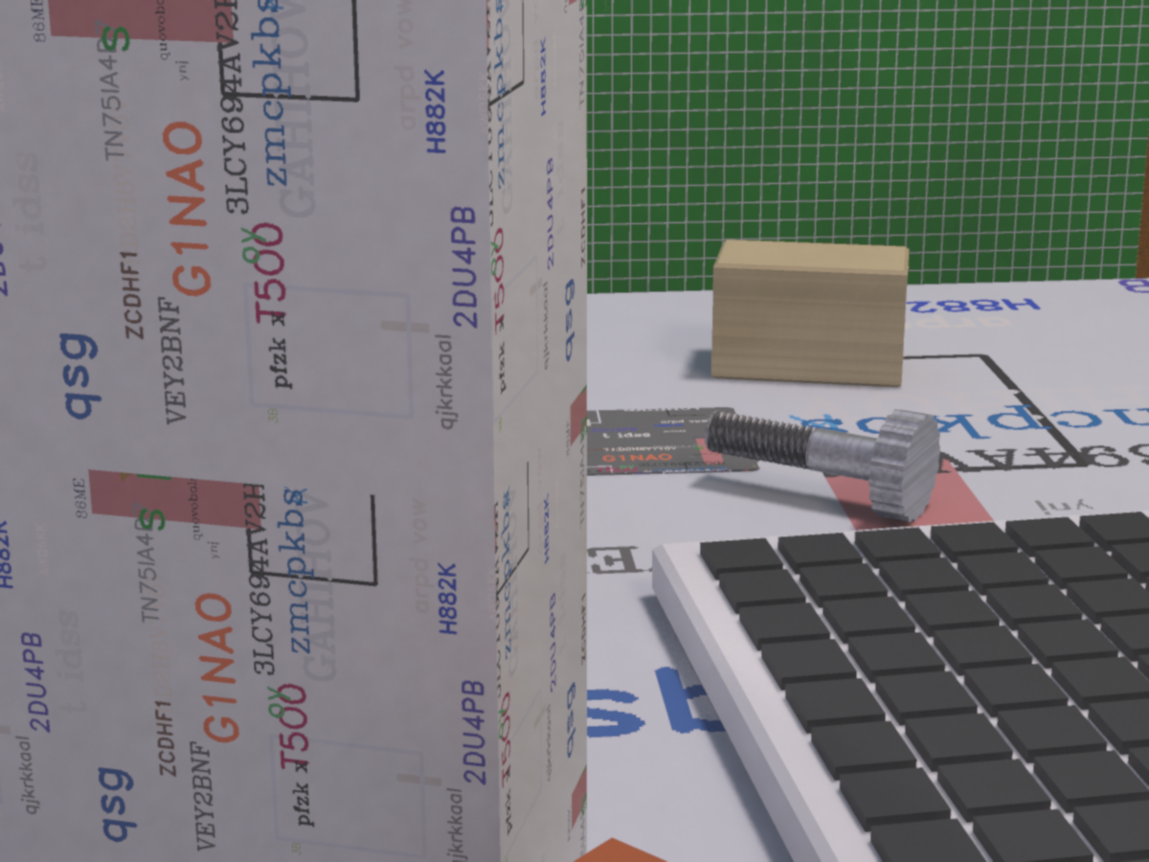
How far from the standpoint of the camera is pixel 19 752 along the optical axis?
0.335 m

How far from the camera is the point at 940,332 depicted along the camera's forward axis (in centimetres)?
71.1

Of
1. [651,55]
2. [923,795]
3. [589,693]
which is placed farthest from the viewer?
[651,55]

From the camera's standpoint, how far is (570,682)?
0.358m

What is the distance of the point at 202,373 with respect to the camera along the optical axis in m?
0.304

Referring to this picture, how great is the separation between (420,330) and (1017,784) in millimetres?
158

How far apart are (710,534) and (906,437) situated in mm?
56

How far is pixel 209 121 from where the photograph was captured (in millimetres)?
291

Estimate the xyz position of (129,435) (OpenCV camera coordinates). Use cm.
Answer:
(-6.6, 0.1, 31.1)

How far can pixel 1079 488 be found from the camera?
0.572 metres

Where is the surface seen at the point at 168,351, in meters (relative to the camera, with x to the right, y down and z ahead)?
(-0.059, -0.012, 0.304)

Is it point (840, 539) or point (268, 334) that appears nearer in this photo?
point (268, 334)

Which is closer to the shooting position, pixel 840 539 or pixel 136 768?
pixel 136 768

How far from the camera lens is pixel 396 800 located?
0.320m

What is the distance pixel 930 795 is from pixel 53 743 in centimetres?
15.6

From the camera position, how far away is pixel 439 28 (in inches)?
10.97

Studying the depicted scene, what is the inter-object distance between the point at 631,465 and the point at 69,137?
1.010ft
